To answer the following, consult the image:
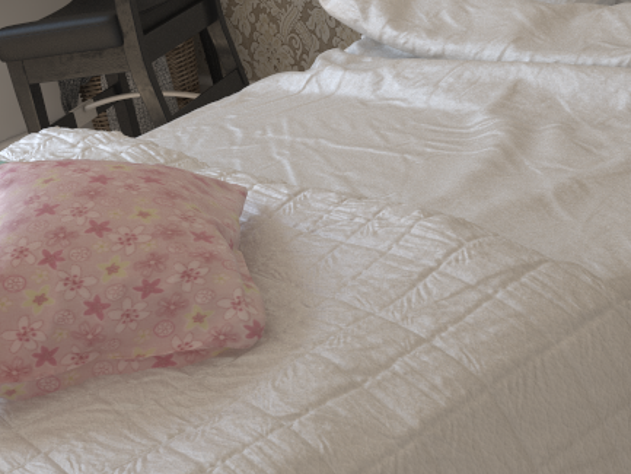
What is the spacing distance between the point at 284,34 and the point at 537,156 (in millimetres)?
1941

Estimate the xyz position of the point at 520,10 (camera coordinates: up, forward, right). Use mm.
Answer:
(366, 2070, 334)

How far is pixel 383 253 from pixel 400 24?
3.15ft

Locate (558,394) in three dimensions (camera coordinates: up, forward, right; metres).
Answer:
(-0.14, 1.17, 0.21)

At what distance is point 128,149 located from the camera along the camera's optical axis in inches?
74.2

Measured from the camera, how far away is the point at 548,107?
5.95ft

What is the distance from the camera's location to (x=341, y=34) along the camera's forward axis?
10.9 feet

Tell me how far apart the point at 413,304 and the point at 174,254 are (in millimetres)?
244

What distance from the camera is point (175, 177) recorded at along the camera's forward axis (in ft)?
4.74

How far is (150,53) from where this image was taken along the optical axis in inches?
114

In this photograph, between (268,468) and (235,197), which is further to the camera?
(235,197)

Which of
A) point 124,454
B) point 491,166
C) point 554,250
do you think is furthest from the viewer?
point 491,166

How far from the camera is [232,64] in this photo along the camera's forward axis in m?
3.21

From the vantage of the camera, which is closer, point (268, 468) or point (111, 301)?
point (268, 468)

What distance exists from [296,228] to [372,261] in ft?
0.60

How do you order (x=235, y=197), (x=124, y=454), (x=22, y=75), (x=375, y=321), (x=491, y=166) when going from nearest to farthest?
(x=124, y=454), (x=375, y=321), (x=235, y=197), (x=491, y=166), (x=22, y=75)

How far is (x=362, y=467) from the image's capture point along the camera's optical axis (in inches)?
43.0

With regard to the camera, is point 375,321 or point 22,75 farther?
point 22,75

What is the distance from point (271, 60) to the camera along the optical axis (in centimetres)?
362

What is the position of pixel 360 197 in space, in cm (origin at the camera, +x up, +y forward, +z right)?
(5, 154, 5)

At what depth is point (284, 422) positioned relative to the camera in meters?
1.13

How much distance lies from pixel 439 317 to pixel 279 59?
8.01 feet

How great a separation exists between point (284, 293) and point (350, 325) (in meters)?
0.14
